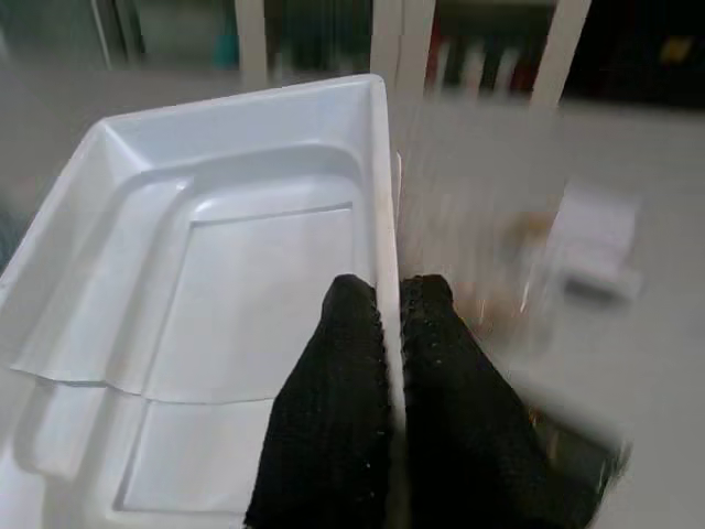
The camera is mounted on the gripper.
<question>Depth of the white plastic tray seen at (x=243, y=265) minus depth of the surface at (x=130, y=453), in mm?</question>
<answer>31</answer>
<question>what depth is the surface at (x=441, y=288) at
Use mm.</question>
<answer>86</answer>
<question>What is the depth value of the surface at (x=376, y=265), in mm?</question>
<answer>99</answer>
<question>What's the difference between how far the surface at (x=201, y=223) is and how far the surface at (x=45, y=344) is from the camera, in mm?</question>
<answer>40</answer>
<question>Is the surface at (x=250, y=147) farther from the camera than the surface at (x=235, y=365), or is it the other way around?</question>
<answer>surface at (x=250, y=147)</answer>
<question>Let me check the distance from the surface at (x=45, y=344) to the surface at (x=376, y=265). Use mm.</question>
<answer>110</answer>
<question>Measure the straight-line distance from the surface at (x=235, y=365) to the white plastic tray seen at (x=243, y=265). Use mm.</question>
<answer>39</answer>
